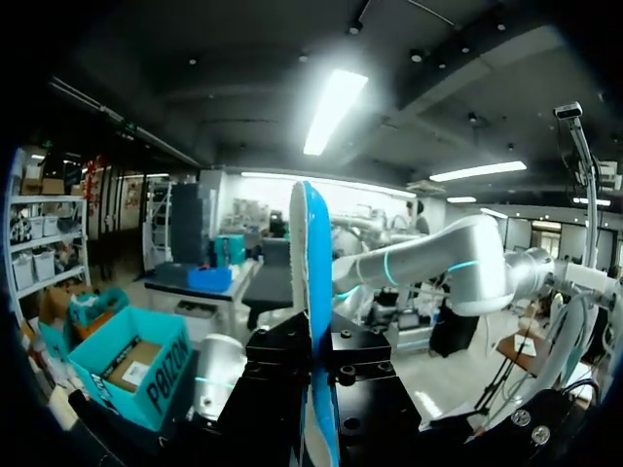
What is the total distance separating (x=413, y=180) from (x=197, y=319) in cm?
548.1

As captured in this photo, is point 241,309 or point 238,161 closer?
point 241,309

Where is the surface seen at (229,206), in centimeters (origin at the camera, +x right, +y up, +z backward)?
(-234.7, 85.9, -512.1)

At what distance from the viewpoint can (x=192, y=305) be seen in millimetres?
1535

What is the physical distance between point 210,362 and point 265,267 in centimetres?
178.4

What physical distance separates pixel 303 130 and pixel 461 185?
437.9cm

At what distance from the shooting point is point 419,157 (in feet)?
12.699

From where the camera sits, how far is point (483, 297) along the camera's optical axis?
258 millimetres

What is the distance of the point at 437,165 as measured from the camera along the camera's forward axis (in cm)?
398.0

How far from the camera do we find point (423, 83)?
1530mm

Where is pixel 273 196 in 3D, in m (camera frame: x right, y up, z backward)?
(-1.142, 1.113, -5.202)

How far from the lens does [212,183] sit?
194.90 inches

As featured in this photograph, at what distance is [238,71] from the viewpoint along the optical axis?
1838mm

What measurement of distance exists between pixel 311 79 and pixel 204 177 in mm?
4209

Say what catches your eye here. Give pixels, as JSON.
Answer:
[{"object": "shoebox", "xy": [127, 366]}, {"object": "insole", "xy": [311, 291]}]

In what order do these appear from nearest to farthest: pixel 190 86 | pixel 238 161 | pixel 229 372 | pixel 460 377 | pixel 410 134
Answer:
pixel 229 372 → pixel 460 377 → pixel 190 86 → pixel 410 134 → pixel 238 161

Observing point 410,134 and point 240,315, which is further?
point 410,134

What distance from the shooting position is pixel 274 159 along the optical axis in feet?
15.963
